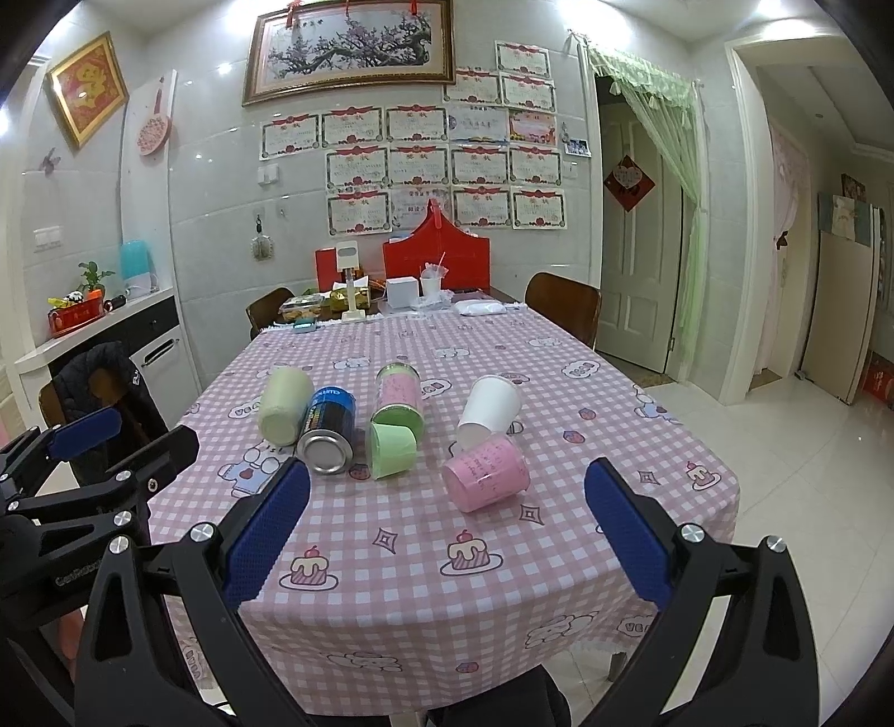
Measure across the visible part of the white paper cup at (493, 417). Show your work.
True span ~ 5.9 cm
Opposite edges: (465, 407), (510, 424)
Span in the image = sqrt((510 - 465)**2 + (424 - 407)**2) = 48 px
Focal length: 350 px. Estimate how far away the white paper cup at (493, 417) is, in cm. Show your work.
Depth = focal length * true span / span in the image = 350 * 5.9 / 48 = 43.0 cm
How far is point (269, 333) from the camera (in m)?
0.917
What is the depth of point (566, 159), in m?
1.386
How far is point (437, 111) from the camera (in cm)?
122.0
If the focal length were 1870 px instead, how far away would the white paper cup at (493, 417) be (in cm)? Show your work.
Depth = focal length * true span / span in the image = 1870 * 5.9 / 48 = 229.9 cm
